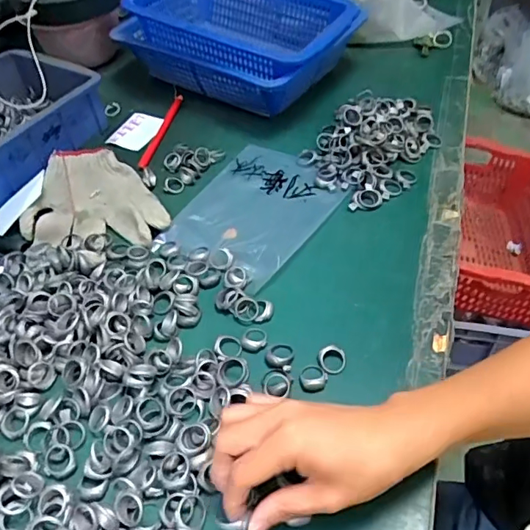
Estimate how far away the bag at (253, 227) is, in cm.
54.2
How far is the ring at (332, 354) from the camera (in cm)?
41.2
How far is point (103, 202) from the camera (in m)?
0.546
